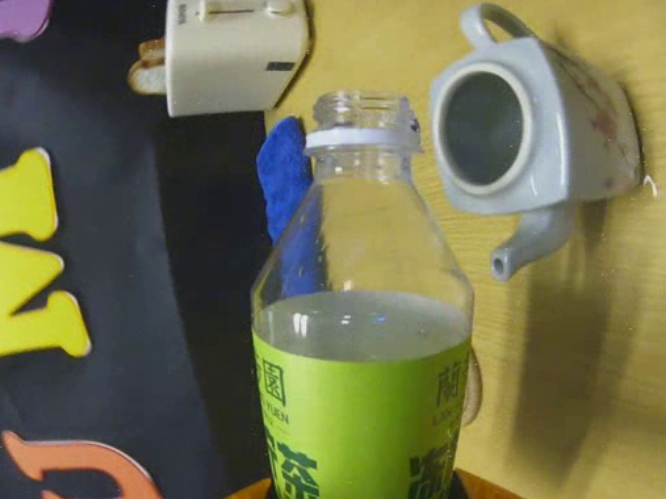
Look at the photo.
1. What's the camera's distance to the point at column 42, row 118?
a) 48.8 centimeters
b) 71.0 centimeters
a
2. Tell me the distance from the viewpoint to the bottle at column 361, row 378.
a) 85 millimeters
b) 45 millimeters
a
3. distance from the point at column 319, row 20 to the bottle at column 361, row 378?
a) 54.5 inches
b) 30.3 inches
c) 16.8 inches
c
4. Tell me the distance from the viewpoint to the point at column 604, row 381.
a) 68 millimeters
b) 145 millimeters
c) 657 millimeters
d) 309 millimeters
b
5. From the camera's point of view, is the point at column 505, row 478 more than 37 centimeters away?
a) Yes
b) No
b
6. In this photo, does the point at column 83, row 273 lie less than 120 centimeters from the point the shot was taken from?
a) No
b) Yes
b
